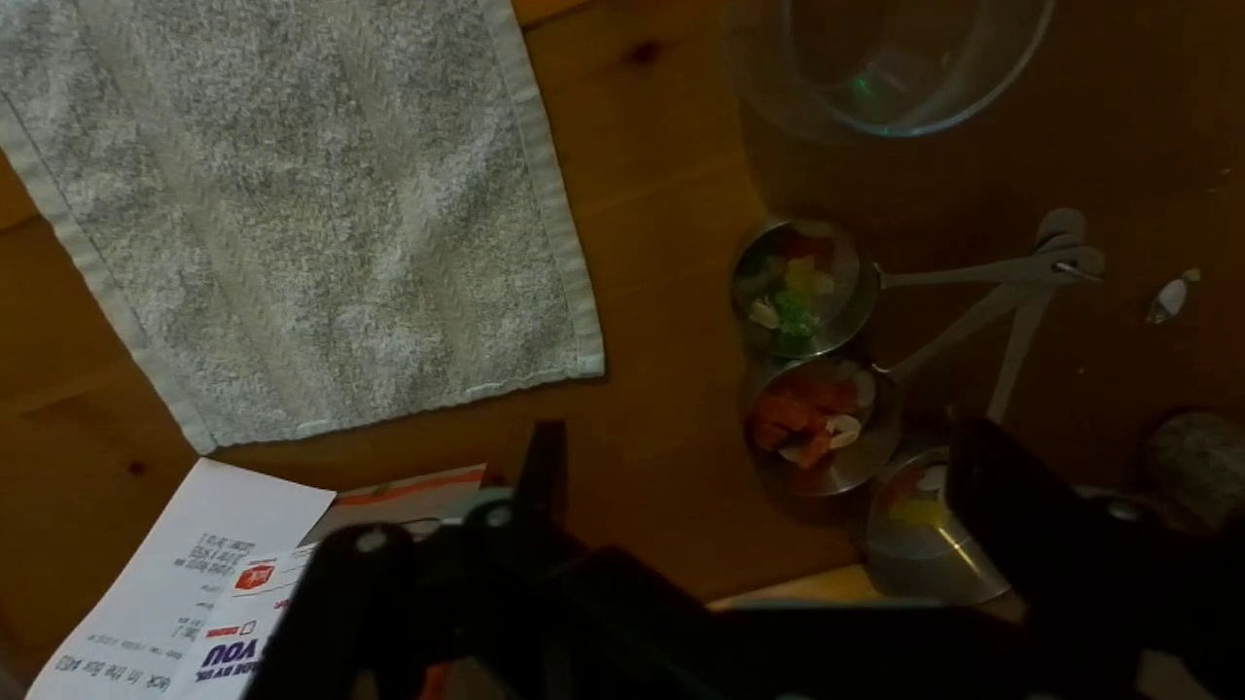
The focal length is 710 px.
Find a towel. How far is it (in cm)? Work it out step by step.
Pixel: (321, 224)
Opposite edges: (59, 239), (551, 135)
Size in the image = sqrt((551 - 59)**2 + (239 - 135)**2) = 503 px
Physical size ~ 23.3 cm
Distance from the camera = focal length * physical size / size in the image = 710 * 23.3 / 503 = 32.9 cm
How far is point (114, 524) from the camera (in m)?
0.394
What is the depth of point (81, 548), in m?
0.401
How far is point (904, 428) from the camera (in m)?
0.345
